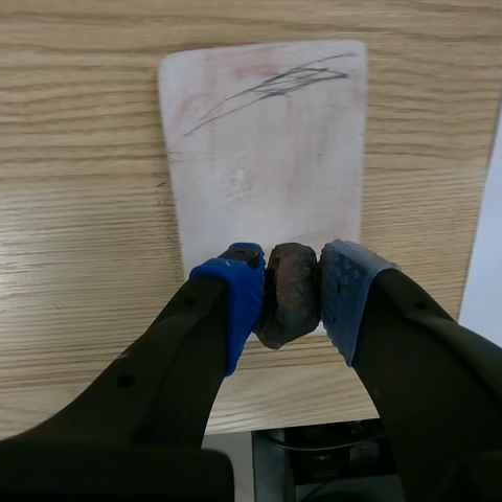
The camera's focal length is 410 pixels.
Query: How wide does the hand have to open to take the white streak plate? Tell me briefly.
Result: Just about 5.7 centimetres.
